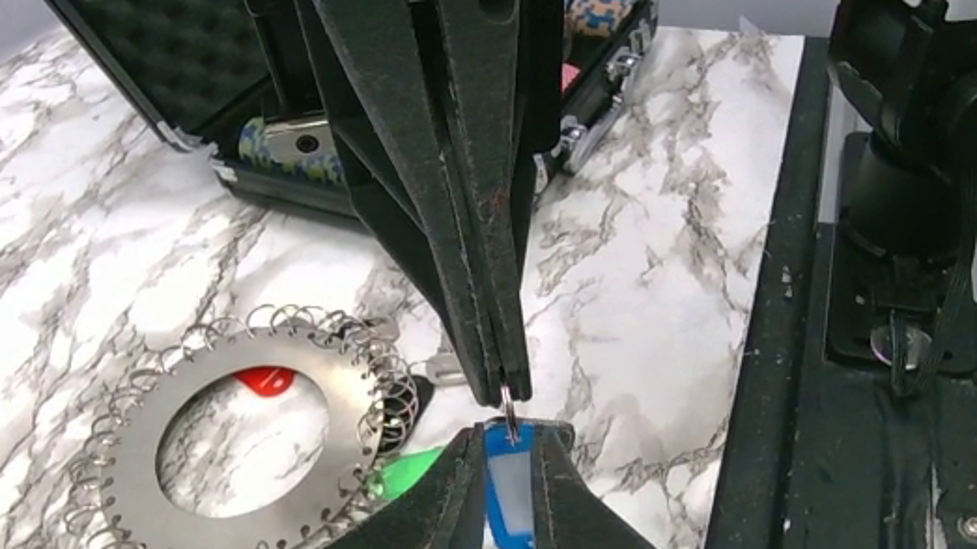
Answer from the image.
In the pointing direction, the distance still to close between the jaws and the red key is 156 mm.
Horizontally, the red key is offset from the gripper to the left.
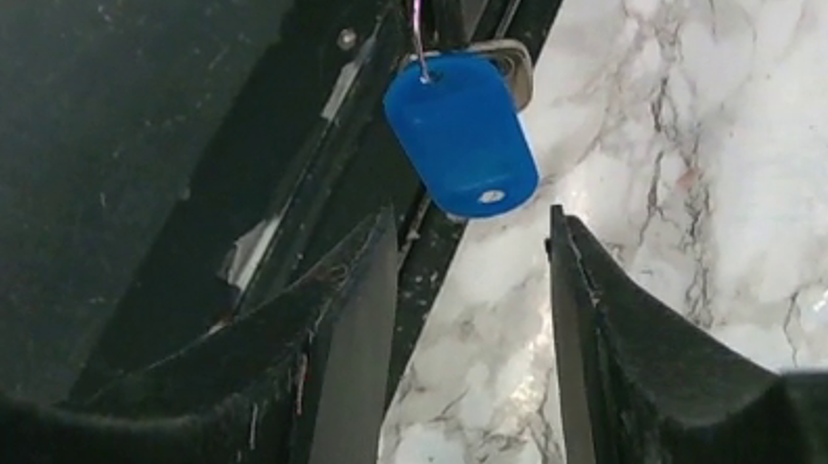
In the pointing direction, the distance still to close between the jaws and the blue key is 11 mm.
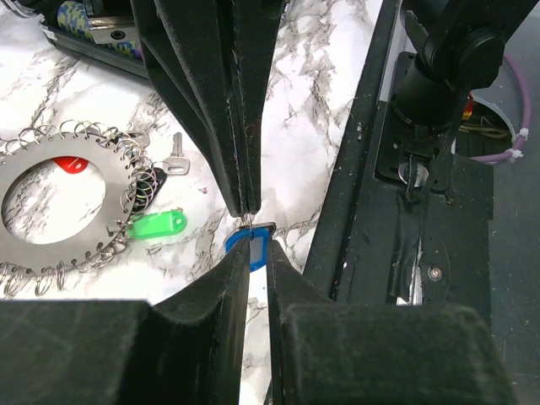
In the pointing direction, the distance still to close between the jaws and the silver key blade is 159 mm.
